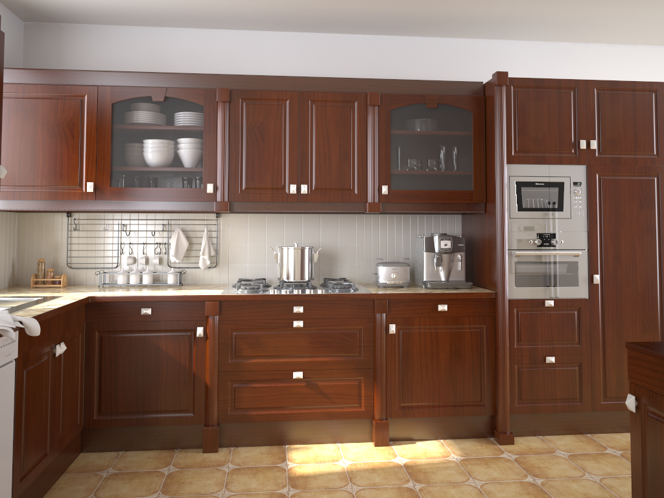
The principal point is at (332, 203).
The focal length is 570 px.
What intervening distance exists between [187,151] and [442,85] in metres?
1.52

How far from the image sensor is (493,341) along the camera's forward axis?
3188 mm

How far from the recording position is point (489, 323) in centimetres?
319

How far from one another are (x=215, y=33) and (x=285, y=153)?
3.43ft

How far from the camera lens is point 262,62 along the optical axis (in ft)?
12.2

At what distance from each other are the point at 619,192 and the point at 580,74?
1036mm

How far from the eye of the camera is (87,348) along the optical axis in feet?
9.73

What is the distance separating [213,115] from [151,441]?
1771 mm

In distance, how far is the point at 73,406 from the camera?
2799 mm

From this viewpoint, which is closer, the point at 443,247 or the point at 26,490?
the point at 26,490

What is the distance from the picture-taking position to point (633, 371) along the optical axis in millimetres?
1803

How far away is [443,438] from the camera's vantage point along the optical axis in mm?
3156

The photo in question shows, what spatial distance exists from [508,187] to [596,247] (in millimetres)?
613

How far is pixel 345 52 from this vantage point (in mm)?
3770

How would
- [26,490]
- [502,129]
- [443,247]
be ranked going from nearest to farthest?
1. [26,490]
2. [502,129]
3. [443,247]

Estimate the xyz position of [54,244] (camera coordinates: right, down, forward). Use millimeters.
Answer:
(-1705, 256, 3525)

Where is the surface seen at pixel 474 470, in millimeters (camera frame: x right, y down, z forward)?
(687, 1284, 2754)

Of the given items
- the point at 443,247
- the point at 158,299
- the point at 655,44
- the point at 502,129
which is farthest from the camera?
the point at 655,44

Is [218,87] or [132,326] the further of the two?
[218,87]

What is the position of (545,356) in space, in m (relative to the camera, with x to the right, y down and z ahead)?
(1.20, 0.86, 3.22)

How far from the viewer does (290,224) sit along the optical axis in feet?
12.1

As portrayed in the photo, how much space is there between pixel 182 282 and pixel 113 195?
2.49 ft

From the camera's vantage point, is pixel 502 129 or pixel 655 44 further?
pixel 655 44
